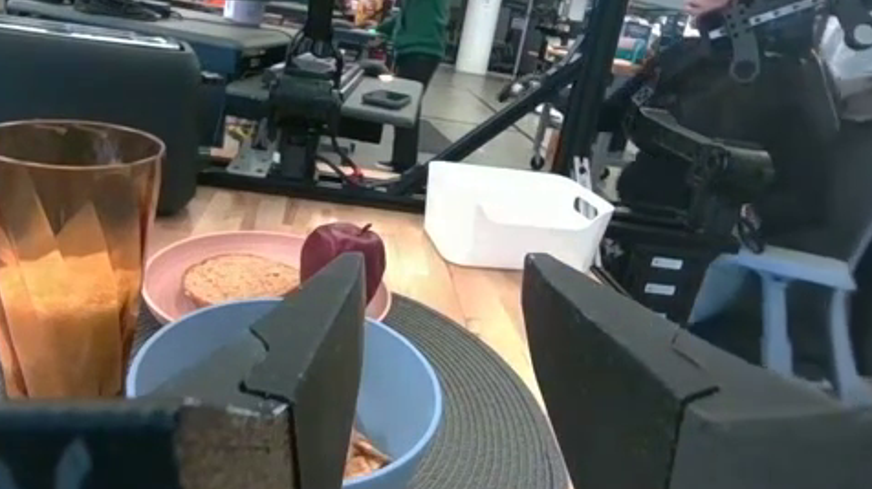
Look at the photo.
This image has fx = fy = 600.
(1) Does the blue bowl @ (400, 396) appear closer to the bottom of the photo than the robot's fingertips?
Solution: yes
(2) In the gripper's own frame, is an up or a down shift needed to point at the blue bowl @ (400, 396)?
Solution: down
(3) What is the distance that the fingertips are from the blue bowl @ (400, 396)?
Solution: about 24.1cm
